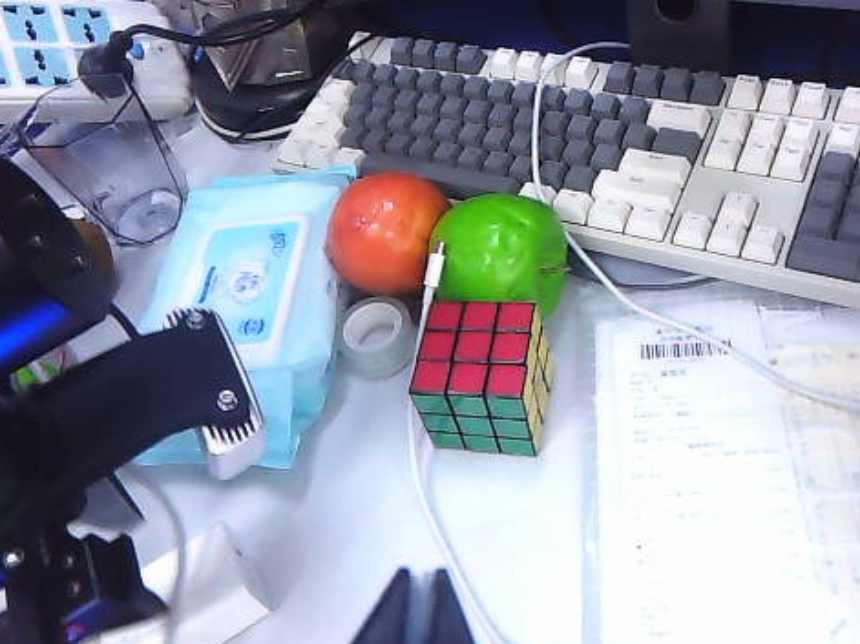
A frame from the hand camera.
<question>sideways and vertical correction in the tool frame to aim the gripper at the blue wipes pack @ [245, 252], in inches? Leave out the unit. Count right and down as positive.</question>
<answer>[-6.1, 7.3]</answer>
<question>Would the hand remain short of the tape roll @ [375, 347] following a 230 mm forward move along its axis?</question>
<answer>yep</answer>
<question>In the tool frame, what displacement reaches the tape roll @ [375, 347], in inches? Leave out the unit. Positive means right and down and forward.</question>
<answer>[-2.7, 8.4, 12.6]</answer>
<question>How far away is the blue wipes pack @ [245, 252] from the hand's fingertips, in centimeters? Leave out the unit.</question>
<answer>44.7</answer>
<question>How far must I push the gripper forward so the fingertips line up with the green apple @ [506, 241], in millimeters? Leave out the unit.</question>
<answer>318</answer>
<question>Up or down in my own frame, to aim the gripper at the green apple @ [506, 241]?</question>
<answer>down</answer>
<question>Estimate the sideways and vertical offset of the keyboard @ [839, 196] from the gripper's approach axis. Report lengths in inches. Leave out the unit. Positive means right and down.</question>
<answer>[7.4, 5.0]</answer>
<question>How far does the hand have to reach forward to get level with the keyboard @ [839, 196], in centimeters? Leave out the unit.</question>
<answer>34.6</answer>
